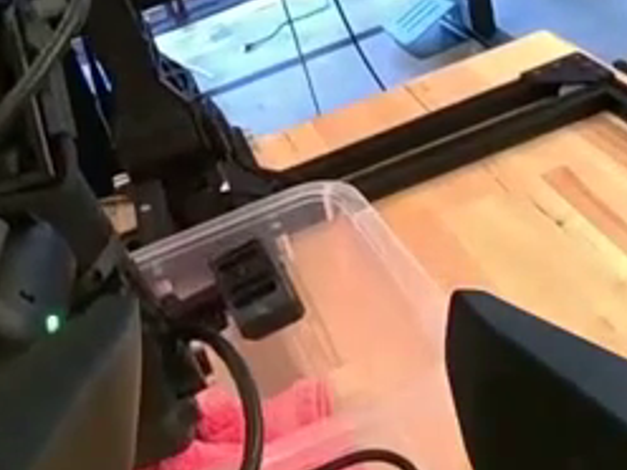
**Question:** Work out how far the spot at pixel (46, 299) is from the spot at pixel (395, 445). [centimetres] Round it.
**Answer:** 16 cm

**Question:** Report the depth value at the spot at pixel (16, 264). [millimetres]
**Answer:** 282 mm

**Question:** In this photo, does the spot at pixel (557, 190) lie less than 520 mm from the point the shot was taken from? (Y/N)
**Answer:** N

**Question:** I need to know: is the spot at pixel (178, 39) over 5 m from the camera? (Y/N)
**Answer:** N

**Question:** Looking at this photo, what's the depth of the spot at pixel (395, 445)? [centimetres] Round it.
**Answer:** 36 cm

